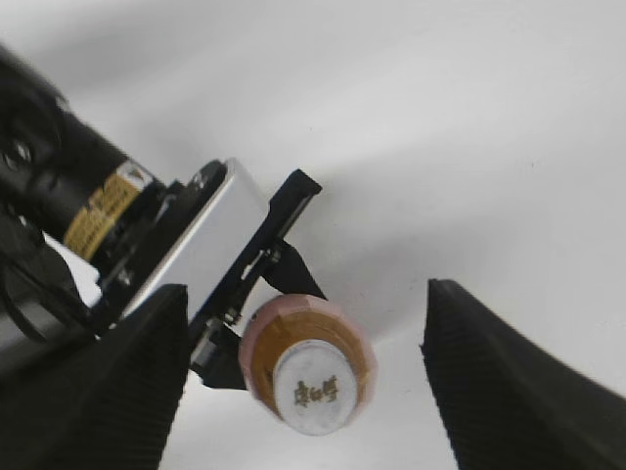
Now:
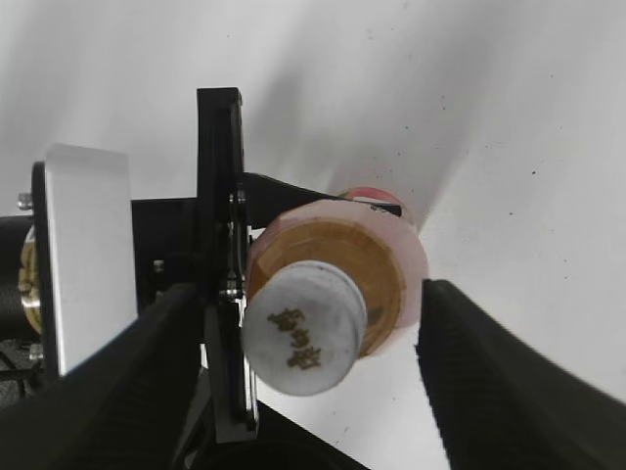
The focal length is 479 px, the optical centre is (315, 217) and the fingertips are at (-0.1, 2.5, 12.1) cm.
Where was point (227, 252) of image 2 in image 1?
[237, 288]
